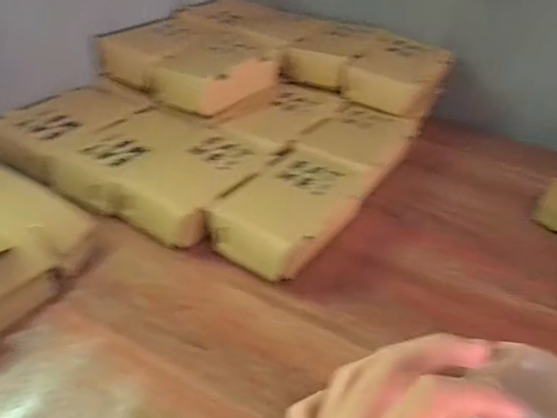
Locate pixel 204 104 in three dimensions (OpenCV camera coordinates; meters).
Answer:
(-0.089, -0.125, 0.619)

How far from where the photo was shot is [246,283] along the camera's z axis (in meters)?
0.471

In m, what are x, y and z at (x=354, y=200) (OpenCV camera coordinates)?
(0.077, -0.009, 0.523)

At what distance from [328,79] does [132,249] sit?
1.141 feet

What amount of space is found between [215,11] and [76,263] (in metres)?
0.494

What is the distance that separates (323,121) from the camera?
628 mm

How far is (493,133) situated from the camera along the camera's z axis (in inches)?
31.36

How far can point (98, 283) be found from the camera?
1.490 ft

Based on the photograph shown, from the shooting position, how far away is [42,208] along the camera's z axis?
0.477 meters

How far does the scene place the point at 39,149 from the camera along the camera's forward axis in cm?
55.1

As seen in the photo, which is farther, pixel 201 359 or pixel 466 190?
pixel 466 190

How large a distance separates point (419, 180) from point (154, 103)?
335 millimetres

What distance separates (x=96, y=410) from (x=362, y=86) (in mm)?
492

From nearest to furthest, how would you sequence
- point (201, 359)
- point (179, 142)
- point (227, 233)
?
point (201, 359) < point (227, 233) < point (179, 142)

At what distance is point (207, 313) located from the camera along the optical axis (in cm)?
44.1

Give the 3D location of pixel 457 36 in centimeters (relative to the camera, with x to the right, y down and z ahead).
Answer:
(27.3, -26.2, 77.9)

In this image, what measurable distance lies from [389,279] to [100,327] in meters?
0.259

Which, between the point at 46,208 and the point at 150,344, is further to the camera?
the point at 46,208

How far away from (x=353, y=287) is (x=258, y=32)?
1.348ft

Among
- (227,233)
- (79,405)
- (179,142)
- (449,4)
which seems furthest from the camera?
(449,4)

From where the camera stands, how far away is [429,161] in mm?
613

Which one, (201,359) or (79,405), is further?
(201,359)

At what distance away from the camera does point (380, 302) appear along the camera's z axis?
1.518ft
